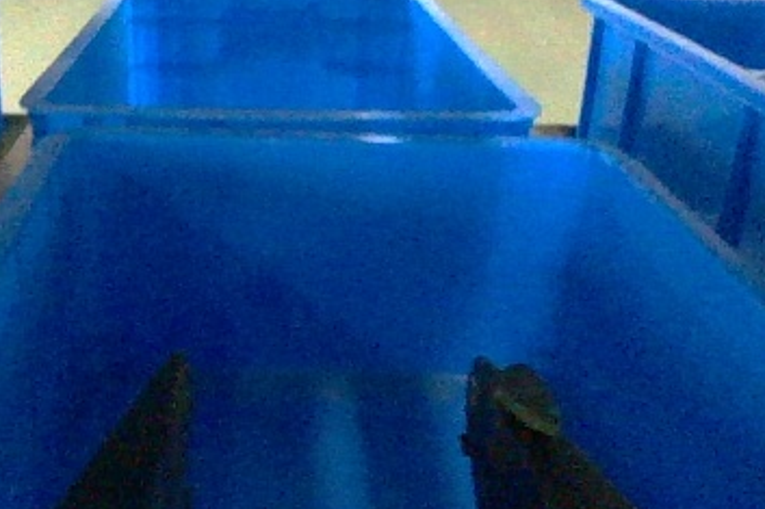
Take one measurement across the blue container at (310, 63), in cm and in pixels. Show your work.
True size ≈ 31.5 cm
Endpoints: (55, 63), (495, 63)
Size in the image = 495 - 55 = 440 px
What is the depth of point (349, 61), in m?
0.907
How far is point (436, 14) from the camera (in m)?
0.804
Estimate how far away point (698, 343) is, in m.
0.365
